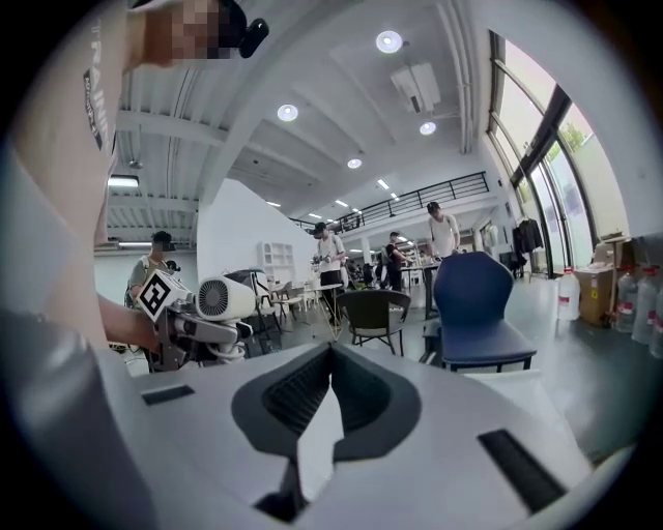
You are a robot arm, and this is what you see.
deeper of the spot at pixel (310, 173) and the dryer at (224, 301): The spot at pixel (310, 173).
deeper of the spot at pixel (300, 339) and the spot at pixel (448, 177): The spot at pixel (448, 177).
deeper of the spot at pixel (233, 212) and the spot at pixel (354, 339): The spot at pixel (233, 212).
deeper of the spot at pixel (303, 140) and the spot at pixel (296, 314): The spot at pixel (303, 140).
Euclidean the dryer at (224, 301)–the spot at pixel (300, 339): 7 ft.
